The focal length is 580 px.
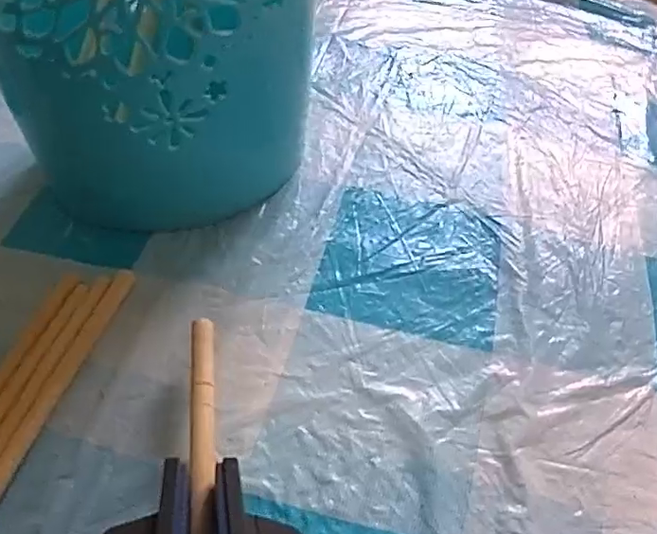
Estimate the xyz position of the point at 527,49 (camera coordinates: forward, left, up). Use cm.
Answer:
(27.6, -10.7, 11.2)

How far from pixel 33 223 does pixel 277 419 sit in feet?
0.38

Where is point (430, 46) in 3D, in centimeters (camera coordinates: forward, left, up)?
(27.1, -5.4, 10.8)

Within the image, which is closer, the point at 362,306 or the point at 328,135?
the point at 362,306

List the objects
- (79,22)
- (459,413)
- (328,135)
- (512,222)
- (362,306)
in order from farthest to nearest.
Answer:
(328,135), (512,222), (362,306), (459,413), (79,22)

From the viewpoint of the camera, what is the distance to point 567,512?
0.13 metres

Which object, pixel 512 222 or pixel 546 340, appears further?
pixel 512 222

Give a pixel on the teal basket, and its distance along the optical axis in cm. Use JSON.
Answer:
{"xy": [144, 14], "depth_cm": 12.6}

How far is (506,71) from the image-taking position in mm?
261

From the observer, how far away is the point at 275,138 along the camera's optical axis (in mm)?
183

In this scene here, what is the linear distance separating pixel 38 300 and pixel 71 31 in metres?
0.09

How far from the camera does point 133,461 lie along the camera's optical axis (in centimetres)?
13.3

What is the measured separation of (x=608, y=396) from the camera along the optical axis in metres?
0.15

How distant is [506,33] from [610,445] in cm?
22.5

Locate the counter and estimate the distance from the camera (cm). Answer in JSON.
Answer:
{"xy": [534, 318], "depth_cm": 16.8}

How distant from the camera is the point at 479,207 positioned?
19.9cm

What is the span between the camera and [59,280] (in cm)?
16.8

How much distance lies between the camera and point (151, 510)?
0.12 metres

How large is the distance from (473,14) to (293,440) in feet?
0.85
